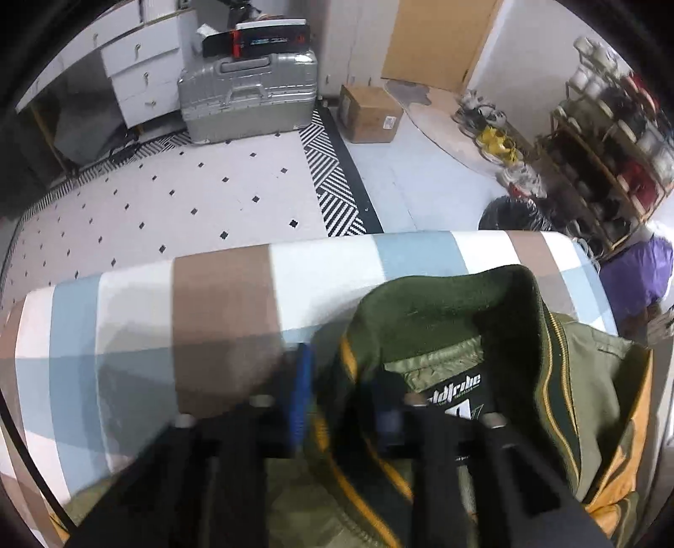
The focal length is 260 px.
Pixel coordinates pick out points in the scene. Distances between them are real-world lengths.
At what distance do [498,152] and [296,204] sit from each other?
98.8cm

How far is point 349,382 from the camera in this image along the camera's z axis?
3.54 inches

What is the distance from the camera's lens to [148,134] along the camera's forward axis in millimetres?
712

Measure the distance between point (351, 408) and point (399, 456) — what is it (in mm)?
29

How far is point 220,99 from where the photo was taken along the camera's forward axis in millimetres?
538

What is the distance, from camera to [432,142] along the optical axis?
916 mm

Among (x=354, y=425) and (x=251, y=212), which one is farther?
(x=251, y=212)

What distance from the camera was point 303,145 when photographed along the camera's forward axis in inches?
29.49

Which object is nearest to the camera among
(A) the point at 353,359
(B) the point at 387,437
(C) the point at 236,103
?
(B) the point at 387,437

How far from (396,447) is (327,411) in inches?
1.30

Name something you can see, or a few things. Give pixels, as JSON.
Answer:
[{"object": "checked bedcover", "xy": [169, 329]}]

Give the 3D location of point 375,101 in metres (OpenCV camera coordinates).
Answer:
(0.124, -0.604, 0.697)

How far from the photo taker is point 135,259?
20.61 inches

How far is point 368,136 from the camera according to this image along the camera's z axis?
31.22 inches

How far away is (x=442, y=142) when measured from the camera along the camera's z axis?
3.038ft

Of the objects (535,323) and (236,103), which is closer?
(535,323)

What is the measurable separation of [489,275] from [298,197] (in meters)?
0.617

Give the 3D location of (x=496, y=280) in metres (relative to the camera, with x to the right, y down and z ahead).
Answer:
(0.080, -0.002, 0.113)
